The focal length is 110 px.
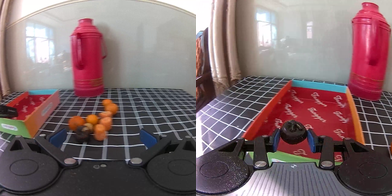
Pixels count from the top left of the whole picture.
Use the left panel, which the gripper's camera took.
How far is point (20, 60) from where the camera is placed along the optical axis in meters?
0.611

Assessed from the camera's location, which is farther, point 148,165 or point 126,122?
point 126,122

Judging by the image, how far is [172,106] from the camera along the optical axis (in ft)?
1.187

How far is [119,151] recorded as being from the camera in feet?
0.676

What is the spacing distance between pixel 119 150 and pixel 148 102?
0.888 feet

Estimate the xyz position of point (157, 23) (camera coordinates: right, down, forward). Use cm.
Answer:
(31.8, -41.7, 45.5)

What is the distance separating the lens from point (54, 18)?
50.3 cm

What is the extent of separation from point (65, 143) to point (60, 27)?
598 mm

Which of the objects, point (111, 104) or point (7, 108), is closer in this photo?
point (7, 108)

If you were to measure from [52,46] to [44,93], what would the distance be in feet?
1.013

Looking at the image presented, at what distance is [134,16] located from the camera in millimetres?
460

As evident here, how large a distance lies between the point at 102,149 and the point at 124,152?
0.153 ft

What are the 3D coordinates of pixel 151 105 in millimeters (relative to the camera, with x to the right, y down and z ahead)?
(200, 27, 387)

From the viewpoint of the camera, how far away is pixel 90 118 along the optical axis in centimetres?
28.4

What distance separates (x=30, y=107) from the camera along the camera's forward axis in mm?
417

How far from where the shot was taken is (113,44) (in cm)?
53.4

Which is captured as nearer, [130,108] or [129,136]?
[129,136]

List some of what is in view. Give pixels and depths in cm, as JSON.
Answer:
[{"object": "tall red thermos", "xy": [88, 60], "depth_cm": 43.8}, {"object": "black checked tablecloth", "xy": [166, 113], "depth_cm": 32.5}]
